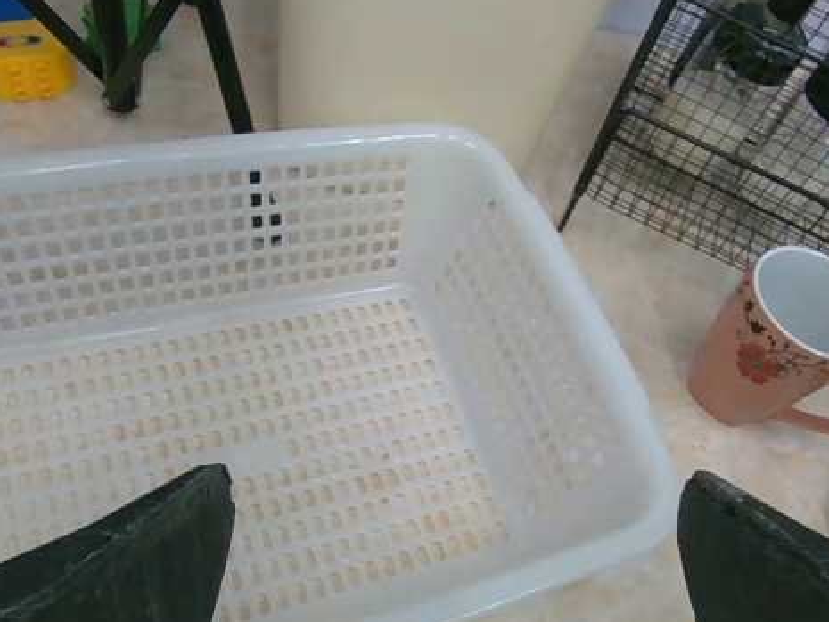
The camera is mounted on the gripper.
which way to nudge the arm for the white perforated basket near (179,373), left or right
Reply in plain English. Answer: From the hand's current position, the white perforated basket near (179,373) is to the left.
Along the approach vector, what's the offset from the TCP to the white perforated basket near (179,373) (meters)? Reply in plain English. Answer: In the pointing direction, the distance still to close between the jaws and the white perforated basket near (179,373) is 0.205 m.
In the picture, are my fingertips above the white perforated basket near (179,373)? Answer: No.
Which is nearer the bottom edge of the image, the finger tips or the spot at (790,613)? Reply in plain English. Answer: The spot at (790,613) is nearer the bottom of the image than the finger tips.
